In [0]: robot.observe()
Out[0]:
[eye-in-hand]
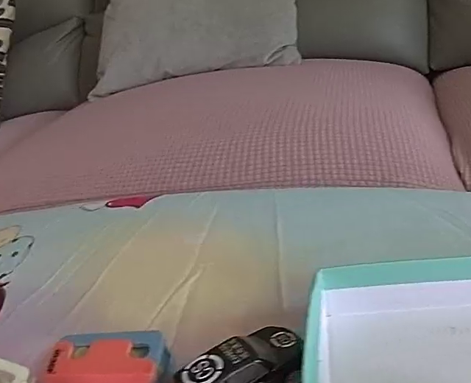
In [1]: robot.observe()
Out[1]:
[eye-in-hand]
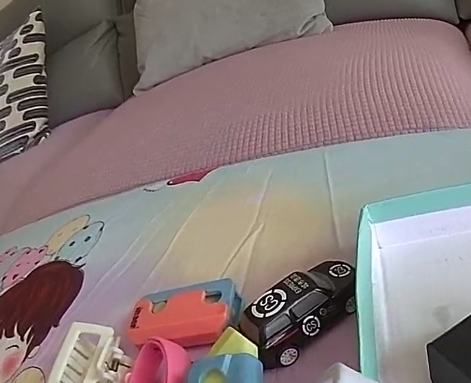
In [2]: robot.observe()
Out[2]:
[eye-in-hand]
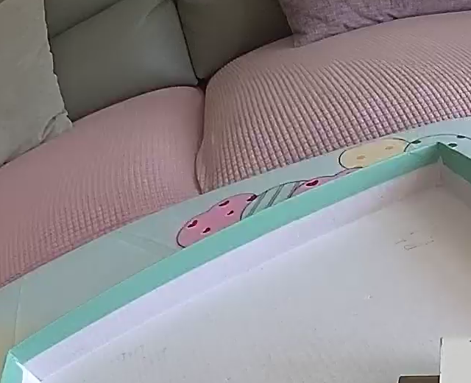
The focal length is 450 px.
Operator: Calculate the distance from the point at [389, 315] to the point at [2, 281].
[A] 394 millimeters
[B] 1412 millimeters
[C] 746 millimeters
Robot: [A]
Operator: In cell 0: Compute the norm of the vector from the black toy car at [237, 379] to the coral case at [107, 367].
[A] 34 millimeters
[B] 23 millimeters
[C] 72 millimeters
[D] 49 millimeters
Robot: [C]
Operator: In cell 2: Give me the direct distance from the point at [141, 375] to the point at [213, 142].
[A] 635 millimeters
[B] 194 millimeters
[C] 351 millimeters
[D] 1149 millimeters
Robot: [C]
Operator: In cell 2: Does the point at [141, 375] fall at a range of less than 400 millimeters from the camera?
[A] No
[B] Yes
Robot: [B]
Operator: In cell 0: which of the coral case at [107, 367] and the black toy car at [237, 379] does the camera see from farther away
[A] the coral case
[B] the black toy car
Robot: [A]
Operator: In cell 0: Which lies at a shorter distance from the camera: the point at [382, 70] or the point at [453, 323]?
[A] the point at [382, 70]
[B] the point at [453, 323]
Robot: [B]
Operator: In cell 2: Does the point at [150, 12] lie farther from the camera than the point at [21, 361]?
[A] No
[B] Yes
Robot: [B]
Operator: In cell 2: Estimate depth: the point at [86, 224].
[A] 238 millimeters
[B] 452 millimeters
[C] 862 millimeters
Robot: [B]
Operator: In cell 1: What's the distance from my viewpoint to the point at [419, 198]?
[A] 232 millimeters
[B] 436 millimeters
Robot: [A]
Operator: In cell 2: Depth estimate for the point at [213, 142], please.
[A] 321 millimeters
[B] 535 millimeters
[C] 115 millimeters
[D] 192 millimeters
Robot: [B]
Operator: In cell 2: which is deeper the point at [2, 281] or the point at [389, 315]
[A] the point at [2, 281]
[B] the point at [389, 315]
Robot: [A]
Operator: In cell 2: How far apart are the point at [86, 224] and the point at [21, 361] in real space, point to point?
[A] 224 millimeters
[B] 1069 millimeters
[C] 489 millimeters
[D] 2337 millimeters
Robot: [A]
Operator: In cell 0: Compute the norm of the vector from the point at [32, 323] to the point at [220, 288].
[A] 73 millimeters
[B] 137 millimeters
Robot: [B]
